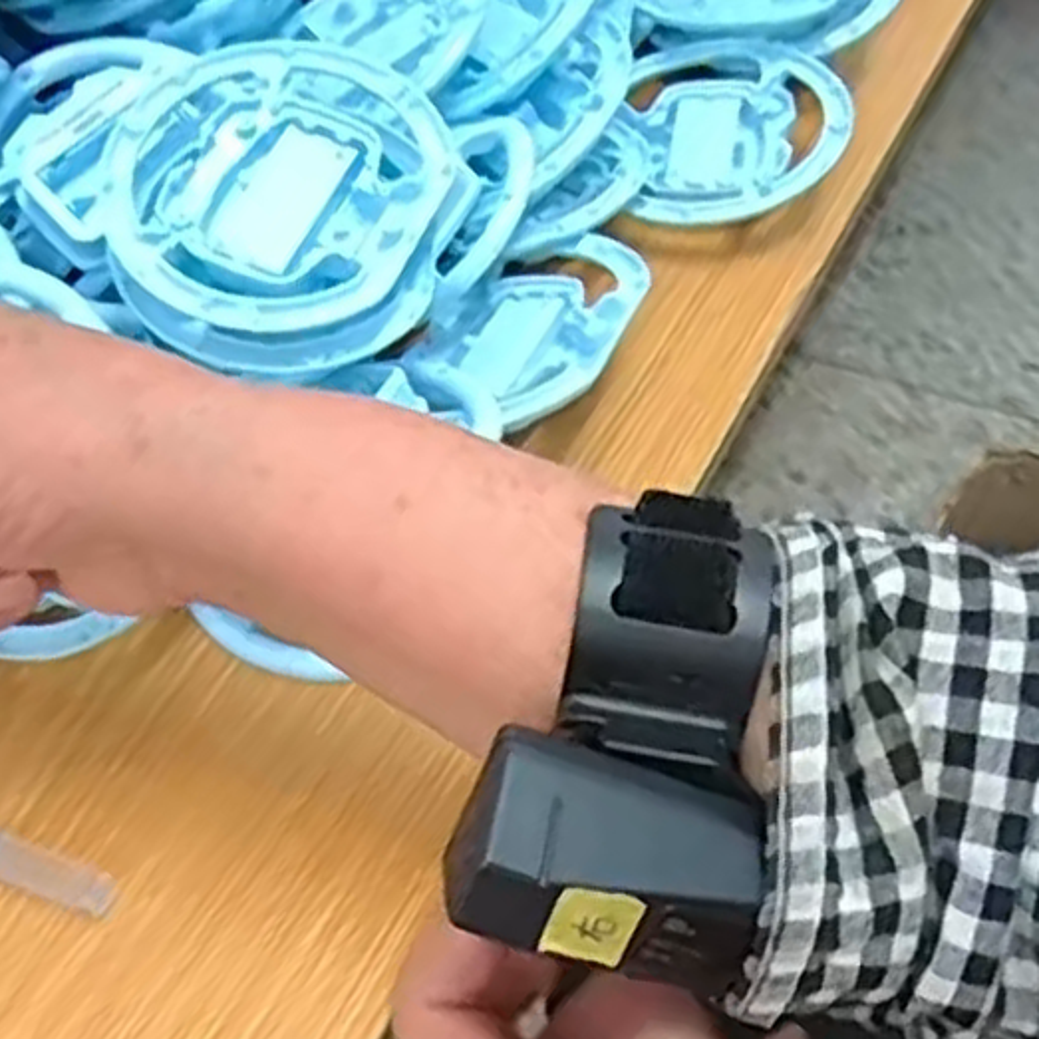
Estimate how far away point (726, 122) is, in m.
0.49
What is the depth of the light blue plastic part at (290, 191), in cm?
39.4
